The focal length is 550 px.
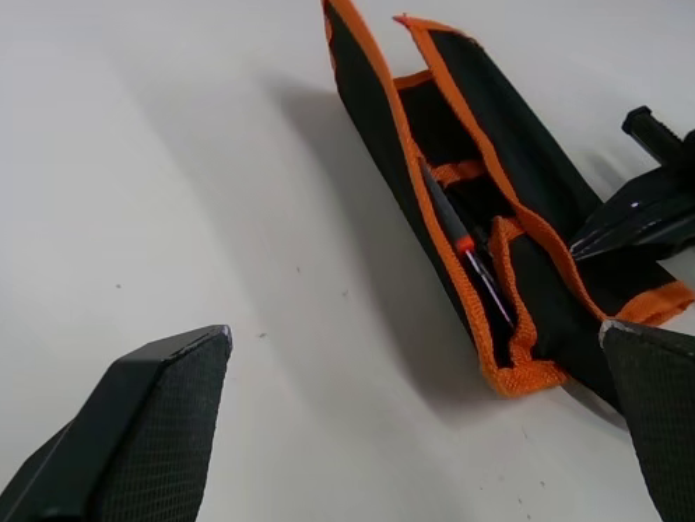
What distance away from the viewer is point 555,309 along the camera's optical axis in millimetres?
189

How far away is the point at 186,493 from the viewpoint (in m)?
0.079

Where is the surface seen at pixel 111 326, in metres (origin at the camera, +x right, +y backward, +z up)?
(-0.063, -0.148, -0.018)

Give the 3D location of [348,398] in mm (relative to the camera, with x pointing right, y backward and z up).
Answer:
(0, -152, -38)

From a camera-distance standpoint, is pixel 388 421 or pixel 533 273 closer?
pixel 388 421

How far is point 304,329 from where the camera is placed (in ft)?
0.539

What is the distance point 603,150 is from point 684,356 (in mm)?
236

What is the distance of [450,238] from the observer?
18.0 cm

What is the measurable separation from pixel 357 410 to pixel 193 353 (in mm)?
76

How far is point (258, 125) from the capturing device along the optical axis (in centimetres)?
22.5

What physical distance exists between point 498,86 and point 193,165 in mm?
138

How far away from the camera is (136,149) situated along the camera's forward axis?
198 millimetres

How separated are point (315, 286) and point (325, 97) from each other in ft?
0.355

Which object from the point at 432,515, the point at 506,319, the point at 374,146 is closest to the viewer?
the point at 432,515

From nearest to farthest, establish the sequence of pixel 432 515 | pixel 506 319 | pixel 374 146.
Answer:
1. pixel 432 515
2. pixel 506 319
3. pixel 374 146

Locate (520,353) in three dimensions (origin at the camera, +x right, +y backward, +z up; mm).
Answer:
(55, -171, -29)

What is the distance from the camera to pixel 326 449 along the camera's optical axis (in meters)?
0.140

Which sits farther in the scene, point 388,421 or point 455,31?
point 455,31

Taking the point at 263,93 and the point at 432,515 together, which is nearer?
the point at 432,515

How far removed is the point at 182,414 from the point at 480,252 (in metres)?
0.135

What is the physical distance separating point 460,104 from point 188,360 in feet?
0.602

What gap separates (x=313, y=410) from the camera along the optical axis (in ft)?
0.482

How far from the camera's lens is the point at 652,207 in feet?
0.684
